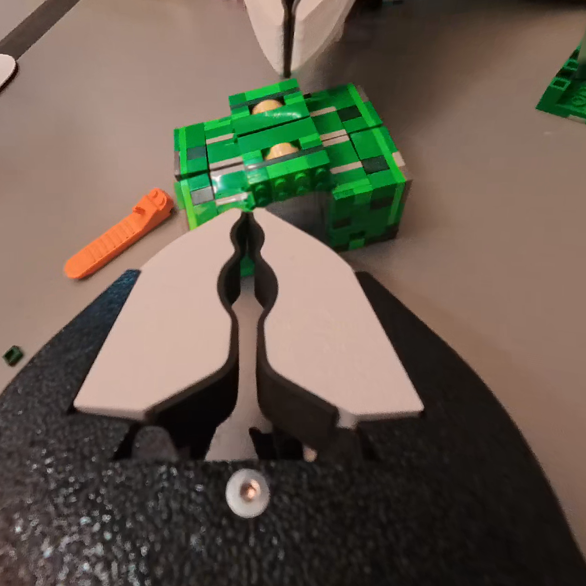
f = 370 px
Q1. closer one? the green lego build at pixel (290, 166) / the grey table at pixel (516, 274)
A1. the green lego build

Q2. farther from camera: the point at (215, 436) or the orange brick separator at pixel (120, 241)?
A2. the orange brick separator at pixel (120, 241)

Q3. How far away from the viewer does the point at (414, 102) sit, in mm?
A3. about 228 millimetres

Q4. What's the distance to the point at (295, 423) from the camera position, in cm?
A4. about 7.6 centimetres

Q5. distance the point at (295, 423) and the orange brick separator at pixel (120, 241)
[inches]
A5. about 6.6 inches

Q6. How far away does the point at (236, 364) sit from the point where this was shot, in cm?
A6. about 7.5 centimetres

